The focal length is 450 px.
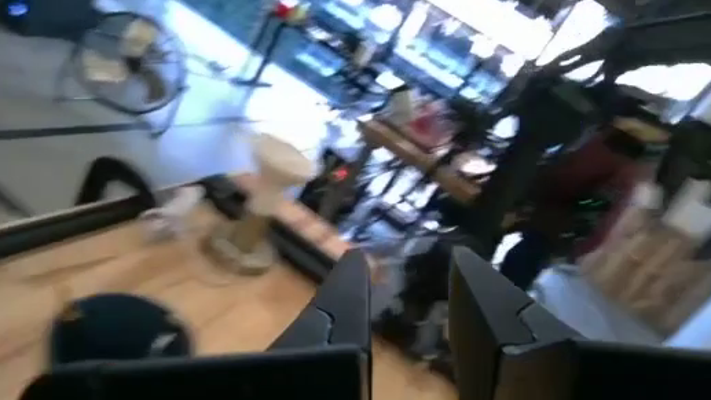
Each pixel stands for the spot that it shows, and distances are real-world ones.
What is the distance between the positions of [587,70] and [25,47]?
11.131ft

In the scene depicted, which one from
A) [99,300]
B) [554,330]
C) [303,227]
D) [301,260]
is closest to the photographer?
[554,330]

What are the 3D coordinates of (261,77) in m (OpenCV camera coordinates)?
(-0.967, -1.265, 4.608)

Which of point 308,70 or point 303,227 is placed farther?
point 308,70

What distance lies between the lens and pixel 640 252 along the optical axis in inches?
169.45

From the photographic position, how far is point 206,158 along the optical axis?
9.298ft

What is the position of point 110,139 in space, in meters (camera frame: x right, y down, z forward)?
(-1.331, -0.329, 2.427)

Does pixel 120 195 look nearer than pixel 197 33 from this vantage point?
Yes

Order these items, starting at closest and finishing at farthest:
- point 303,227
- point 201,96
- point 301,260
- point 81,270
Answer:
point 81,270, point 301,260, point 303,227, point 201,96

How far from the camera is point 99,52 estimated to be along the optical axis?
8.233ft

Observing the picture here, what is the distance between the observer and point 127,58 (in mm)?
2553

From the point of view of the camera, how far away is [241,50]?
15.209 ft

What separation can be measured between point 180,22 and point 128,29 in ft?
6.850

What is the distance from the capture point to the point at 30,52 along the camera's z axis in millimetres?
2792

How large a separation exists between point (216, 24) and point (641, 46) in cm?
485.0

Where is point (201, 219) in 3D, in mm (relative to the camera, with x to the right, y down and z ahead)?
(-222, 28, 645)

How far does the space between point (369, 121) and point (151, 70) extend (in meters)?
1.453

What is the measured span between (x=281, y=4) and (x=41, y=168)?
2.913 meters

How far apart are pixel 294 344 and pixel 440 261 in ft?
1.750

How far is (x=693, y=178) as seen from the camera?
0.957 feet

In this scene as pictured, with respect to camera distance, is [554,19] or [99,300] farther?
[554,19]

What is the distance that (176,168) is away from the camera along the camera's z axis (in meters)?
2.528

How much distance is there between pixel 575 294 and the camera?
4043mm
